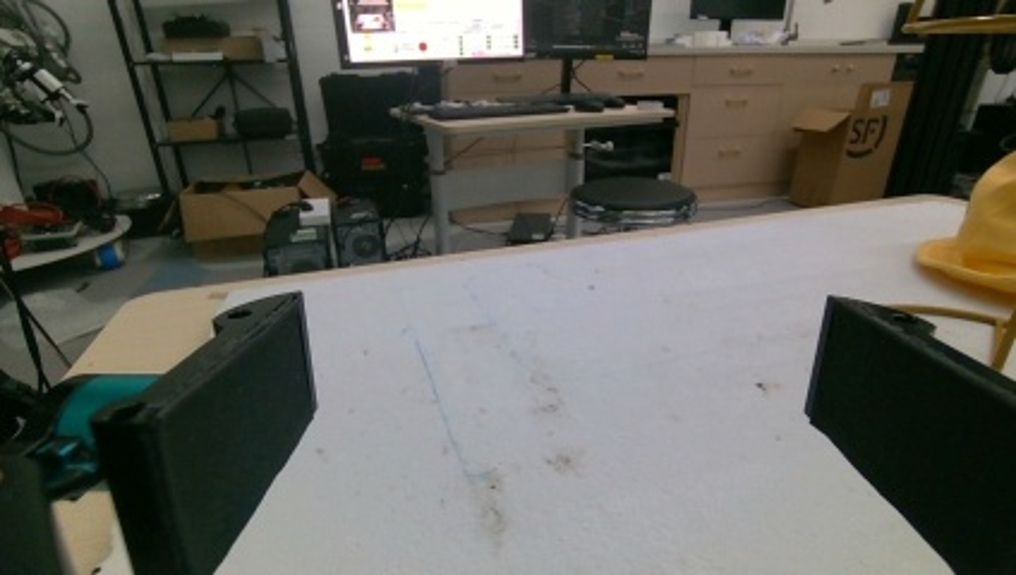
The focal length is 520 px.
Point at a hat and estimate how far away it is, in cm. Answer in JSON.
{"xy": [976, 257], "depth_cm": 42.6}
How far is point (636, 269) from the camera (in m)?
0.448
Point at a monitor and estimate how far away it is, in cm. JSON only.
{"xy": [418, 32], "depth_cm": 163.7}
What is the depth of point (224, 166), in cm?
287.3
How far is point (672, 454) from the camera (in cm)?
24.0
